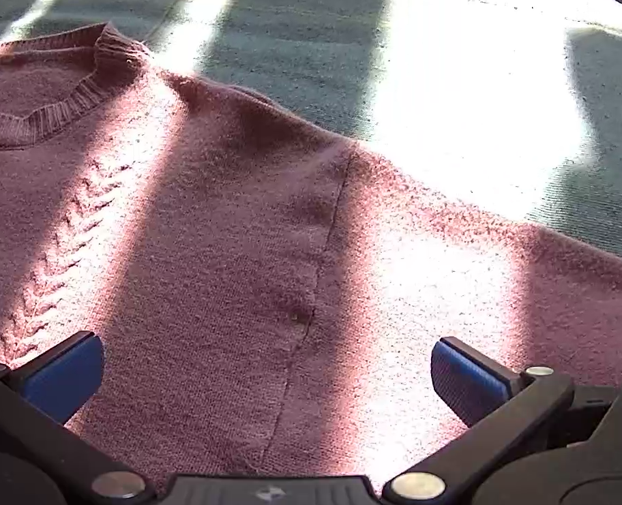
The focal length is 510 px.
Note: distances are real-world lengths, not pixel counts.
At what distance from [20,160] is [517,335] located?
0.857ft

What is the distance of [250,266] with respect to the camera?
0.213 meters

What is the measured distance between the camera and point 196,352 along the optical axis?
0.197 metres

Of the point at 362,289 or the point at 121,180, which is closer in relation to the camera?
the point at 362,289

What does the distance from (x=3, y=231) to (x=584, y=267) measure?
0.929 feet

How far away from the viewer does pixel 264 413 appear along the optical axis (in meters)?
0.181

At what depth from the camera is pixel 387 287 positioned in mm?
211

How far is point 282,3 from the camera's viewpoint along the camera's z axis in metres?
0.306

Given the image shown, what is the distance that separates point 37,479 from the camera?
0.053 metres

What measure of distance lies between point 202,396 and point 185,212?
8.5 cm

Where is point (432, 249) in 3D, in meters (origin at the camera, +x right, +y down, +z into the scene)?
(0.054, -0.001, 0.221)

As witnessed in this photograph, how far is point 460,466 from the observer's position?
0.211 feet

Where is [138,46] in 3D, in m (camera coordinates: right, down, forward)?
(-0.097, -0.117, 0.259)

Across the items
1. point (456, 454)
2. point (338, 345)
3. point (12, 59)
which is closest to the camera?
point (456, 454)

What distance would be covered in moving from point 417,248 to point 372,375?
0.202 feet

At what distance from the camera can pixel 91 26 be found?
0.271m

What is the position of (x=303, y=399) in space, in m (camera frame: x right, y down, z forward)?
(-0.002, 0.055, 0.185)

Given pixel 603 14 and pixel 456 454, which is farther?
pixel 603 14

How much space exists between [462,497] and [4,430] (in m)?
0.067

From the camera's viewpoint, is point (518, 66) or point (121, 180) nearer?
point (121, 180)

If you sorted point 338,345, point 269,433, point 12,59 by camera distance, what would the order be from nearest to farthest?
point 269,433
point 338,345
point 12,59

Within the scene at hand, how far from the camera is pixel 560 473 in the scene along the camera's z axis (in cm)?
5.8

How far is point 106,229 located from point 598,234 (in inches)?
9.52
